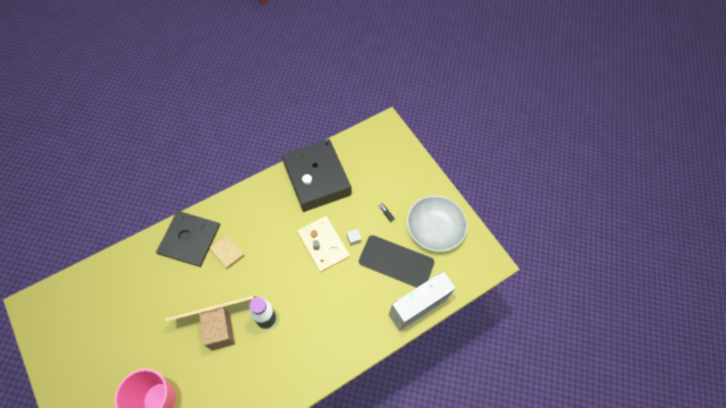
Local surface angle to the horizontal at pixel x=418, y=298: 0°
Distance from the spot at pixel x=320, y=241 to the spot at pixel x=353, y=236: 3.0 in
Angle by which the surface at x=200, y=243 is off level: 0°
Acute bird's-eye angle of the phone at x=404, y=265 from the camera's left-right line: 22°
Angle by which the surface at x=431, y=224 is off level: 0°
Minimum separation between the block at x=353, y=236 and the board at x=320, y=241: 0.5 in
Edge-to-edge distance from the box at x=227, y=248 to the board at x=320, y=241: 5.0 in
